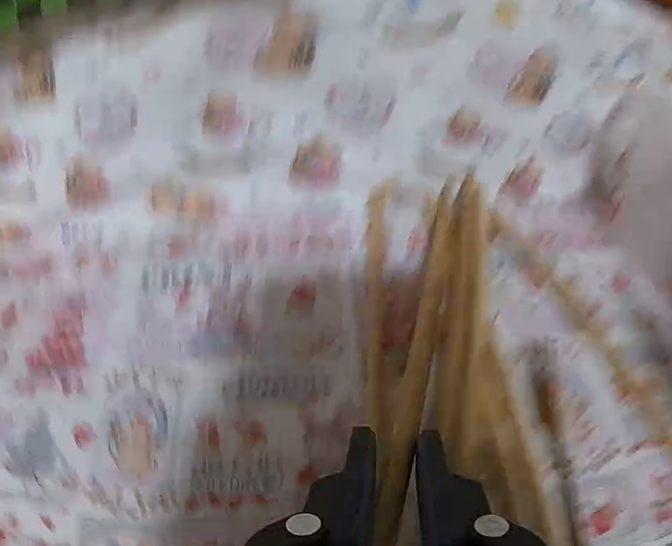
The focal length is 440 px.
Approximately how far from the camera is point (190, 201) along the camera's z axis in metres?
0.242

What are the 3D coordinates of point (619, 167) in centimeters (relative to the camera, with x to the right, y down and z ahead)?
(17.4, -7.3, 22.7)

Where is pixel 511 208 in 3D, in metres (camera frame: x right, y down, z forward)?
(0.110, -0.043, 0.261)

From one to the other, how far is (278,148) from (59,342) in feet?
0.502

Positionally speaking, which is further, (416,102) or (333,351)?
(416,102)

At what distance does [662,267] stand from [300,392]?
0.718ft

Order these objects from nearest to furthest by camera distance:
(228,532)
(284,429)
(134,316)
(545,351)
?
(228,532), (284,429), (545,351), (134,316)

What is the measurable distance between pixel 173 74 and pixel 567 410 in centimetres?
23.5

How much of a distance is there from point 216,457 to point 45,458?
81 mm

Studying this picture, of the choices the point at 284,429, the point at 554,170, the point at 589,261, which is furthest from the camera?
the point at 554,170

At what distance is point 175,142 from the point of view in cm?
21.3

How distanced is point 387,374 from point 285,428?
0.047 meters

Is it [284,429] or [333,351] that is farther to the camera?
[333,351]

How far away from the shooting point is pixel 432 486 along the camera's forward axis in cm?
8.8

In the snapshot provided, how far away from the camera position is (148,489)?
5.37 inches

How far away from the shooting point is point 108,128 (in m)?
0.198

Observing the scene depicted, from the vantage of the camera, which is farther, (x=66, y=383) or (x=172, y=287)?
(x=172, y=287)

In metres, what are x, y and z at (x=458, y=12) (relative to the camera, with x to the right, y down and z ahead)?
(0.055, -0.131, 0.182)

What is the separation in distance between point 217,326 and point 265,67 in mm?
125

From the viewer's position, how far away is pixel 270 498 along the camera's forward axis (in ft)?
0.443

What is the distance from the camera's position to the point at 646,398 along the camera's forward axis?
0.510ft

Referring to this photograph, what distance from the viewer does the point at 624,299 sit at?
20.2 cm

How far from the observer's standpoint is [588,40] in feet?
0.625
